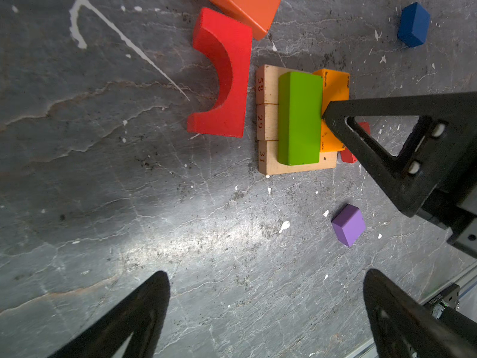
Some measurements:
**Question:** If a robot misplaced the red arch onto the blue cube located at (413, 24)'s location, which direction in the image fixes it, right or left?
**Answer:** left

**Question:** In a Ken Burns effect going from the blue cube located at (413, 24) to the green bar, does the view drift right or left?
**Answer:** left

**Question:** Suppose the blue cube located at (413, 24) and the green bar traded spots. Would the blue cube located at (413, 24) then be nearer the camera than the green bar?
**Answer:** yes

**Question:** After turning the printed photo 360 degrees, which side of the red arch is the purple cube located at (348, 224) on, right or left?
**Answer:** right

**Question:** Suppose the lens is sharp at the distance of the red arch. Is the purple cube located at (348, 224) blurry from being behind the focus or in front of the focus?
**Answer:** behind the focus

**Question:** If the gripper slid straight sideways into the purple cube located at (348, 224), which side of the purple cube located at (348, 224), as the camera sees it, would not take the hit, left or right?
**Answer:** right

